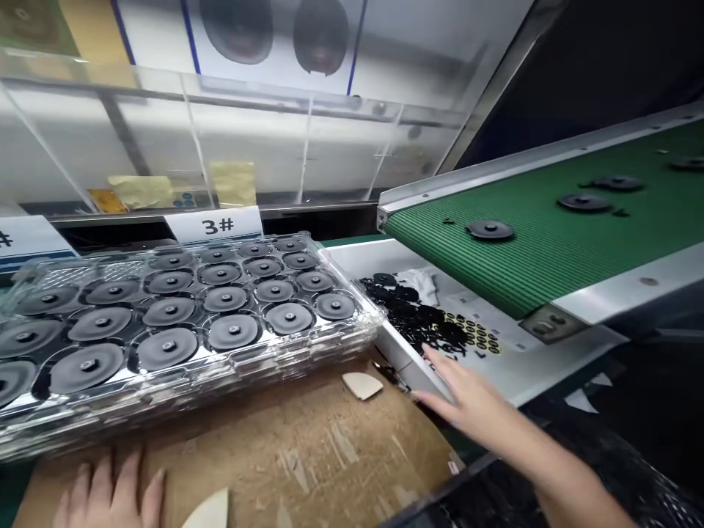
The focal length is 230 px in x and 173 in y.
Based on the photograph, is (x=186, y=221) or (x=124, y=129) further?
(x=186, y=221)

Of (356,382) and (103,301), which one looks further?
(356,382)

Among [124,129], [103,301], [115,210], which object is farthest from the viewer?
[115,210]

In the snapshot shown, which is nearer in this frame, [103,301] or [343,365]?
[103,301]

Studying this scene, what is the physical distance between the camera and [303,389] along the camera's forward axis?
1.204 ft

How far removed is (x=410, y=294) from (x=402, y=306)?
71mm

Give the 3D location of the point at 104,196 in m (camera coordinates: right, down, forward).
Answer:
(-0.488, -0.177, 0.374)

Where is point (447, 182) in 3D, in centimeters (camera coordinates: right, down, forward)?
(20.9, -24.3, 55.0)

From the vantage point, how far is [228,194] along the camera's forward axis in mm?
484

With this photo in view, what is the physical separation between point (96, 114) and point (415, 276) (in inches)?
30.67

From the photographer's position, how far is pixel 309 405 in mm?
349

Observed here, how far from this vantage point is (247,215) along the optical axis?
545 millimetres

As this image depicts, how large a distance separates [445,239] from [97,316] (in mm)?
531

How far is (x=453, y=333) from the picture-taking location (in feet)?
1.761

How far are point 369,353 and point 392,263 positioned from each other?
1.212 ft

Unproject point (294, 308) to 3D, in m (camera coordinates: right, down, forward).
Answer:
(-0.085, 0.086, 0.326)

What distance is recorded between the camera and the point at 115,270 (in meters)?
0.334

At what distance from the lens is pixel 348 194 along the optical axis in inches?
26.03

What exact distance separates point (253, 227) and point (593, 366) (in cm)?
84.6

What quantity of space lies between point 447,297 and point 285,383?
0.468 m

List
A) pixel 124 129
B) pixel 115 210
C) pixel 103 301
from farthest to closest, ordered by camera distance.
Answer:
pixel 115 210 > pixel 124 129 > pixel 103 301

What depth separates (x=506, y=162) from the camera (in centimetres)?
59.1

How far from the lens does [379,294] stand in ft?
1.861
